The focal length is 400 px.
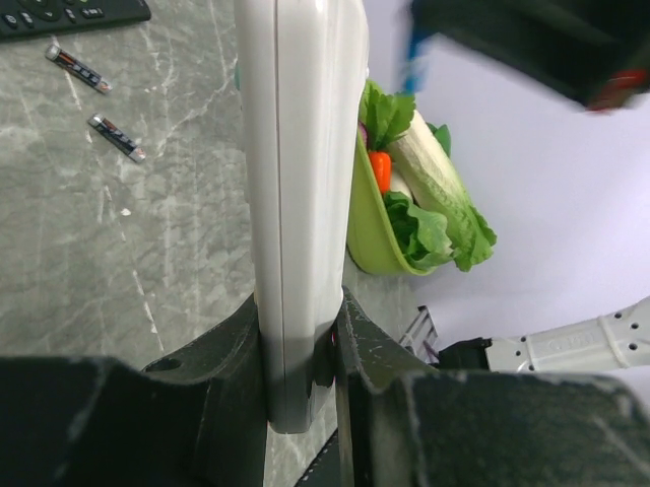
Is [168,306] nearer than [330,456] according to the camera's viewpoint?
Yes

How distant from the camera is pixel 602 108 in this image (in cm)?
16.8

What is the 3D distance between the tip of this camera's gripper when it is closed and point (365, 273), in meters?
0.478

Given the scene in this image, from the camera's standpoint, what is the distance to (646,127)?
0.646 meters

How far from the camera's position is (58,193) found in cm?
24.1

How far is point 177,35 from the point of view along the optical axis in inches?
15.52

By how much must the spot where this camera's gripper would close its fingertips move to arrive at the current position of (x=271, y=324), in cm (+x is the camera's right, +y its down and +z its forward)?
(-0.6, 0.0, -5.7)

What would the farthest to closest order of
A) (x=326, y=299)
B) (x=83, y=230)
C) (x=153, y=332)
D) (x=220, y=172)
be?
(x=220, y=172)
(x=153, y=332)
(x=83, y=230)
(x=326, y=299)

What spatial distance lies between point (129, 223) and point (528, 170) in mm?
693

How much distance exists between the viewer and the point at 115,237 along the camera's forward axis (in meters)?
0.266

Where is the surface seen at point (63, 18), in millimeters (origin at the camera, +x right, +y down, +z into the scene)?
(-177, -155, 268)

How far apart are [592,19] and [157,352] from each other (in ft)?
0.964

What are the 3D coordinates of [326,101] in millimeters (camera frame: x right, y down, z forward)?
(0, -23, 63)

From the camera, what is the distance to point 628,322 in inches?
16.40

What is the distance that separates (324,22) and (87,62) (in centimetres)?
31.1

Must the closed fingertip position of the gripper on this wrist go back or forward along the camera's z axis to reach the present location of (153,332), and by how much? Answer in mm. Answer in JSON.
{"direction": "forward", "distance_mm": 120}

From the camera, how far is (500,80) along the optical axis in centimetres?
72.5

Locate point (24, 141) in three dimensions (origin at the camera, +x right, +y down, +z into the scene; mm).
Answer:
(-177, -62, 233)

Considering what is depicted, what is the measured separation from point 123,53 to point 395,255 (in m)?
0.382

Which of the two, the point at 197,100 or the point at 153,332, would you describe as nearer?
the point at 153,332

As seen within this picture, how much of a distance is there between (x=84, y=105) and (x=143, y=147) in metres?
0.049

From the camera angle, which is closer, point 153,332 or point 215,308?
point 153,332

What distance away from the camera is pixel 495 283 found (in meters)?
0.780

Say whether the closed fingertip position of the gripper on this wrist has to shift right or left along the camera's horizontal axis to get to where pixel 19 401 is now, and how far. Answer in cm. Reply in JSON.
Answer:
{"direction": "left", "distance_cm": 1.9}

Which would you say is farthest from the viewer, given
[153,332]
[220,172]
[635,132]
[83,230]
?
[635,132]

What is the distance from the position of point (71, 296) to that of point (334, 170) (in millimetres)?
219

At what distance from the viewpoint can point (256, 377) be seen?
0.095 meters
